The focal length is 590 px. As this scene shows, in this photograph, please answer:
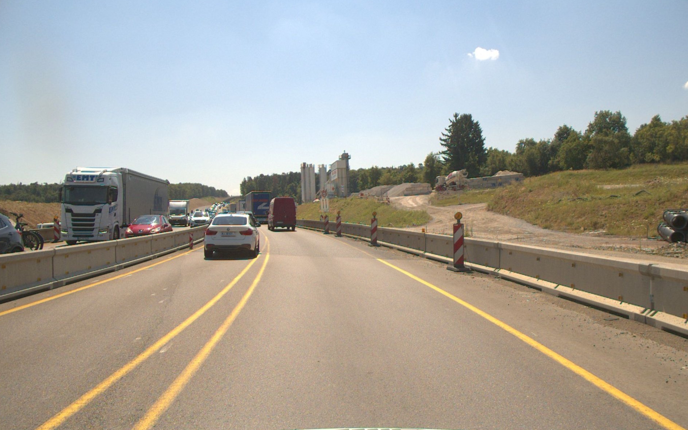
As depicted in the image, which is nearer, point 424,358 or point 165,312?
point 424,358

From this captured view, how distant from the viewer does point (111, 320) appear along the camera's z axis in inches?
344

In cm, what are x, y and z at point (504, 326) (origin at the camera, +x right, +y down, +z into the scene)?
(216, 143, 790)

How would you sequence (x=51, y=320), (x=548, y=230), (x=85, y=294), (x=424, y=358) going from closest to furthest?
(x=424, y=358)
(x=51, y=320)
(x=85, y=294)
(x=548, y=230)

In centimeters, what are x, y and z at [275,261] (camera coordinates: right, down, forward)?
(-225, 144, 1923)

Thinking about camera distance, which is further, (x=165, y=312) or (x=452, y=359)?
(x=165, y=312)

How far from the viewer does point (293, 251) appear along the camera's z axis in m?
23.9

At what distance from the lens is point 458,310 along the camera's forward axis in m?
9.26

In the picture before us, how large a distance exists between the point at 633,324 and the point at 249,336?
511 cm

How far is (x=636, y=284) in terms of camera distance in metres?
8.43

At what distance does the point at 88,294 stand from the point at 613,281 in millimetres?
9541

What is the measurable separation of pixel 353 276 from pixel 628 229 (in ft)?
93.3

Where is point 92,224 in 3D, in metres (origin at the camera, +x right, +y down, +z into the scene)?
(-13.22, 0.48, 30.90)

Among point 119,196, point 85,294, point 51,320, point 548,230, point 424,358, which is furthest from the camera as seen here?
point 548,230

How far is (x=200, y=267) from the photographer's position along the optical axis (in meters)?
17.3

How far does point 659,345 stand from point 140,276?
12116mm

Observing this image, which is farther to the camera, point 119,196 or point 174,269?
point 119,196

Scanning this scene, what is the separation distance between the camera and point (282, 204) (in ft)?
154

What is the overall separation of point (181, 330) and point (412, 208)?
6765 cm

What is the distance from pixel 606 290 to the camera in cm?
921

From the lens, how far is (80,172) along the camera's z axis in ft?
105

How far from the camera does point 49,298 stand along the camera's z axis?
11.1m

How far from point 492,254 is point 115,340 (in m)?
9.79
